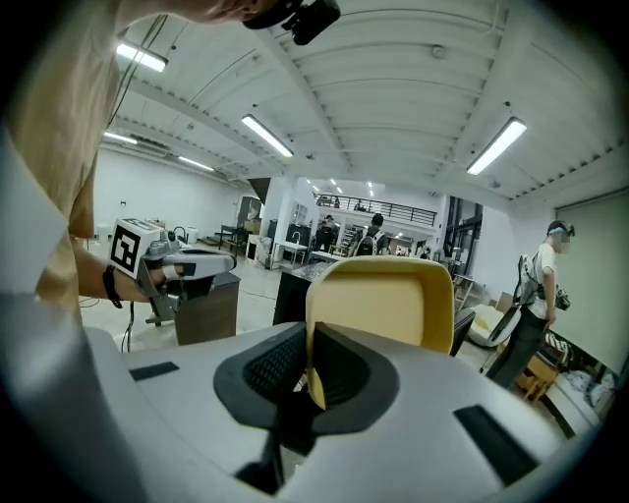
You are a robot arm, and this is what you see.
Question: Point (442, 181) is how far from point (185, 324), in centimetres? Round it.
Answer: I'd say 403 centimetres.

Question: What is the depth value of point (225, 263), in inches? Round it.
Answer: I'd say 9 inches.

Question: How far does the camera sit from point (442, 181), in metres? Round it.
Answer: It's roughly 2.23 metres from the lens.

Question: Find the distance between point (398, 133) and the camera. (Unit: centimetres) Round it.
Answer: About 163 centimetres from the camera.

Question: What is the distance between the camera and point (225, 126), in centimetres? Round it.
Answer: That's 207 centimetres.

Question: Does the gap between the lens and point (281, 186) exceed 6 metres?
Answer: No.

